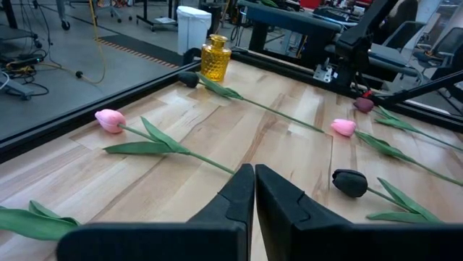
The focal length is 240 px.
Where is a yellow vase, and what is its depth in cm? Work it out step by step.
Location: (215, 54)
Opposite edges: (202, 54), (228, 60)
Span in the image = √((228 − 202)² + (60 − 54)²) = 27 px
Physical span ≈ 6.4 cm
Depth = focal length × physical span / span in the image = 240 × 6.4 / 27 = 56.9 cm
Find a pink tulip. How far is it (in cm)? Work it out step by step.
Location: (110, 117)
Opposite edges: (105, 129), (114, 110)
Span in the image = √((114 − 105)² + (129 − 110)²) = 21 px
Physical span ≈ 3.0 cm
Depth = focal length × physical span / span in the image = 240 × 3.0 / 21 = 34.3 cm
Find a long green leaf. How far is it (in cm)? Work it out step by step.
Location: (40, 228)
Opposite edges: (33, 237), (39, 215)
Span in the image = √((39 − 33)² + (237 − 215)²) = 23 px
Physical span ≈ 2.0 cm
Depth = focal length × physical span / span in the image = 240 × 2.0 / 23 = 20.9 cm
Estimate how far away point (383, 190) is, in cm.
35.7
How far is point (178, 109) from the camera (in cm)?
43.8
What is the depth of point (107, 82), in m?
2.371
